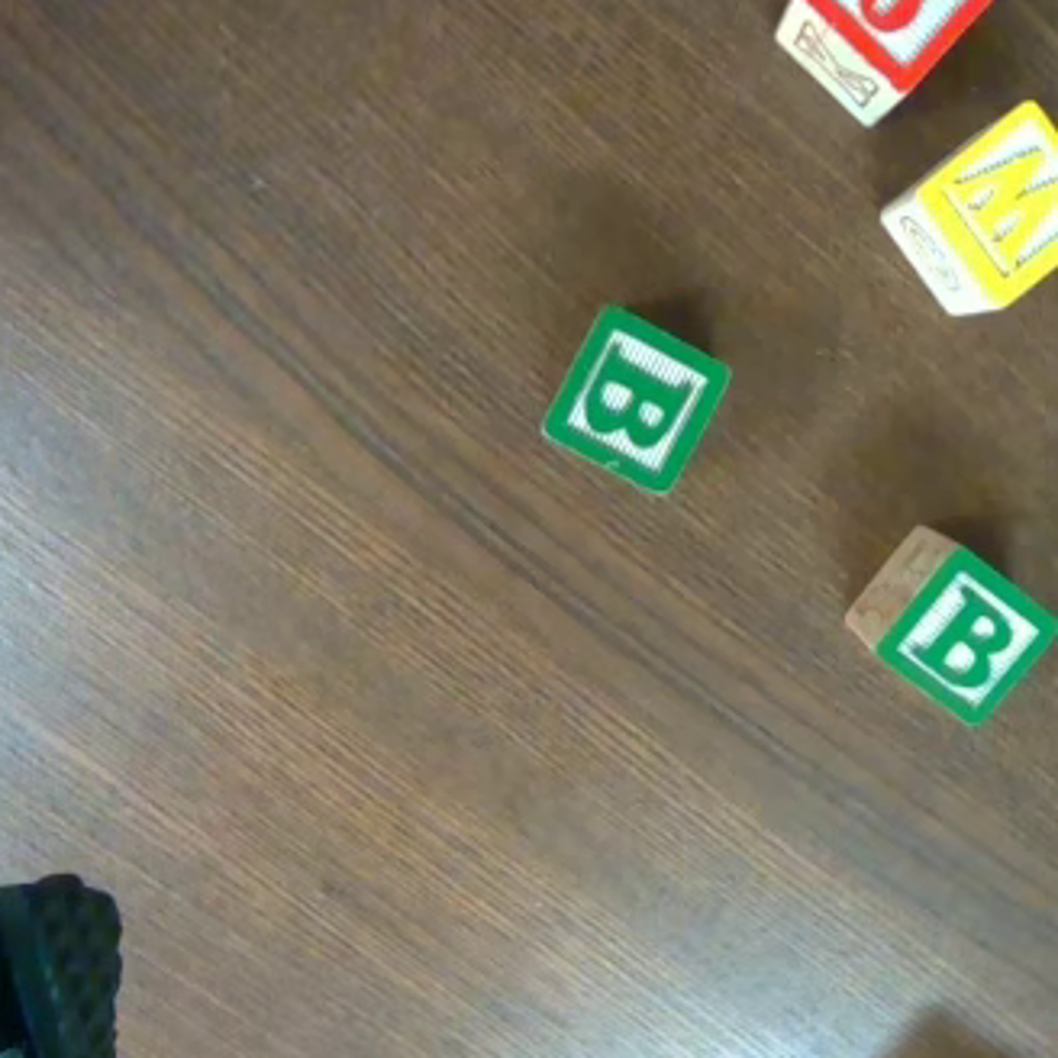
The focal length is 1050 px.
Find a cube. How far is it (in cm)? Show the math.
Position in the image: (1001, 214)
Edges: (954, 156), (1042, 276)
Size in the image = √((1042 − 954)² + (276 − 156)²) = 149 px
True size ≈ 3.0 cm
Depth = focal length × true size ÷ size in the image = 1050 × 3.0 ÷ 149 = 21.1 cm
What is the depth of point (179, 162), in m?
0.234
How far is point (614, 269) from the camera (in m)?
0.239
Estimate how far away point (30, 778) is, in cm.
26.2
